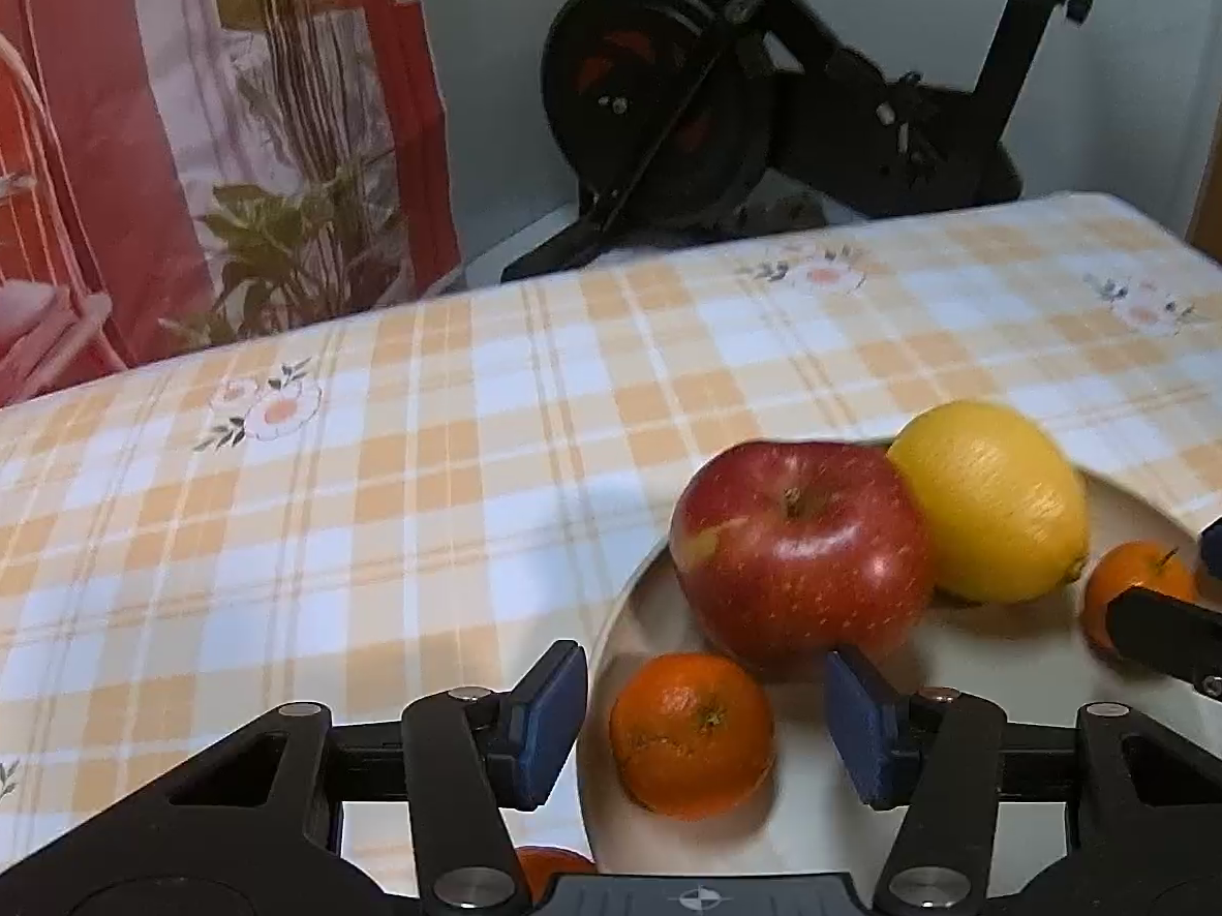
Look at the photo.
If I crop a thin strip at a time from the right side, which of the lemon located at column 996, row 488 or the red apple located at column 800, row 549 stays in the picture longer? The red apple
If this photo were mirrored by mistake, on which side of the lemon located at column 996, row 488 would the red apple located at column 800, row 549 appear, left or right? Right
